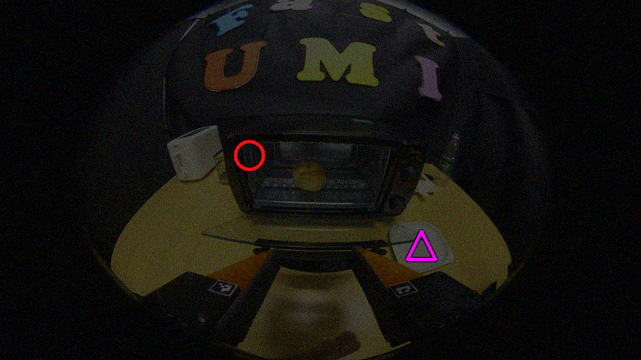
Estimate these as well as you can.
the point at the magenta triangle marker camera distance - 9 inches
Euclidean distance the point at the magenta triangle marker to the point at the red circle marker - 15 inches
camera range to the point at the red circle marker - 10 inches
